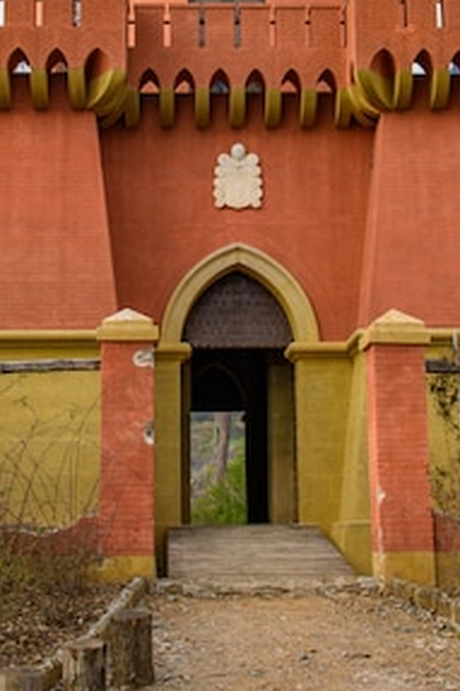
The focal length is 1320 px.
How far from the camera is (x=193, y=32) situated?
1558 centimetres

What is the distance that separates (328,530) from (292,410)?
7.65 ft

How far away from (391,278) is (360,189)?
5.17ft

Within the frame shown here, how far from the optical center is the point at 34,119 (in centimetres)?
1516

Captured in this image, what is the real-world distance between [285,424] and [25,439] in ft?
15.4

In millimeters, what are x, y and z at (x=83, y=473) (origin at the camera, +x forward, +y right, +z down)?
(12919, -1414, 1214)

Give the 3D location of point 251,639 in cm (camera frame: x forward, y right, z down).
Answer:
(973, 16, 208)

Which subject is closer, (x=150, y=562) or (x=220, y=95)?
(x=150, y=562)

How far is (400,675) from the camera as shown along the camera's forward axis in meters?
8.23

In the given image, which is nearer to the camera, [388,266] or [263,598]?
[263,598]

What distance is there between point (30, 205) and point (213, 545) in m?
4.30

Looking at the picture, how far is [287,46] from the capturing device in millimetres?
15518

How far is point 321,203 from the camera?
1581 cm

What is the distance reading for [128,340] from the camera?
1246 cm

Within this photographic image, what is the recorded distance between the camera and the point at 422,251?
49.1 feet

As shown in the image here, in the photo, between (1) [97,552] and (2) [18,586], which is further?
(1) [97,552]

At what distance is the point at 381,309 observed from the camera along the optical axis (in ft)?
48.1

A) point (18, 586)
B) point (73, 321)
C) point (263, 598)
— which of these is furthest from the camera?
point (73, 321)

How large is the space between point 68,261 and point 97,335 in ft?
7.85

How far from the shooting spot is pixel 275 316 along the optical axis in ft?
52.0

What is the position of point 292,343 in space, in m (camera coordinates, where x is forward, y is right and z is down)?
(15.56, 0.73, -0.03)

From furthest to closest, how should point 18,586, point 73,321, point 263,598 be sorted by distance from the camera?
point 73,321 → point 263,598 → point 18,586

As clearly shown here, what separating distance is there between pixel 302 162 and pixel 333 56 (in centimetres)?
133
